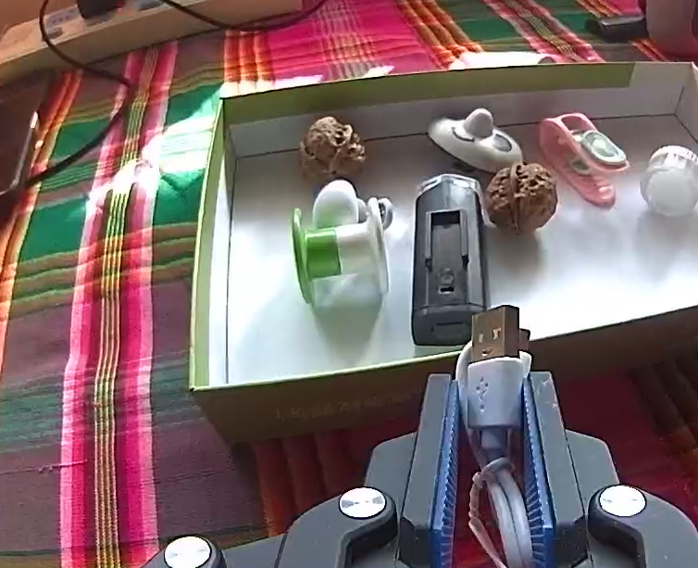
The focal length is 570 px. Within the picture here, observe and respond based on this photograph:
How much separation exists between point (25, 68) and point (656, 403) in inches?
17.43

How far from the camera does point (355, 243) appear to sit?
19.3 centimetres

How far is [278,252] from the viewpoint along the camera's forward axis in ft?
0.749

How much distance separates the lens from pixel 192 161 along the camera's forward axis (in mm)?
274

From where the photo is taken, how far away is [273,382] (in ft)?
0.495

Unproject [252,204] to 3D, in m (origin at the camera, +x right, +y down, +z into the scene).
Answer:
(-0.043, -0.034, 0.248)

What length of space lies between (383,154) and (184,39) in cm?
21.2

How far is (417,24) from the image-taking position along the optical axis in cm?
35.8

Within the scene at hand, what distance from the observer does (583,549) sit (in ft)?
0.226

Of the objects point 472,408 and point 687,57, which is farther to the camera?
point 687,57

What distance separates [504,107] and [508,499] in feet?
0.676

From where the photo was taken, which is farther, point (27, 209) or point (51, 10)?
point (51, 10)

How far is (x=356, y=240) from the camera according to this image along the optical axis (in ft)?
0.634

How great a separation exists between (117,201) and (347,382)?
0.554 feet

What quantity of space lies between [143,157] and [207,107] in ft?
0.160

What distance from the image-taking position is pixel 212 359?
179mm

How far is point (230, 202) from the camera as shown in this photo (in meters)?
0.247

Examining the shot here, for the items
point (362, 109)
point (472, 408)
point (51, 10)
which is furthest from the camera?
point (51, 10)

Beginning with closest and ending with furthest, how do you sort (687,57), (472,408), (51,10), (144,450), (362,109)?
(472,408) < (144,450) < (362,109) < (687,57) < (51,10)

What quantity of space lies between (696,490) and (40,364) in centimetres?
24.4

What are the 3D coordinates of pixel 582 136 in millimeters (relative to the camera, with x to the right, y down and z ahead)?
(102, -66, 232)

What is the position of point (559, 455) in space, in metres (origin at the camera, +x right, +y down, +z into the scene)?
(0.033, 0.029, 0.086)
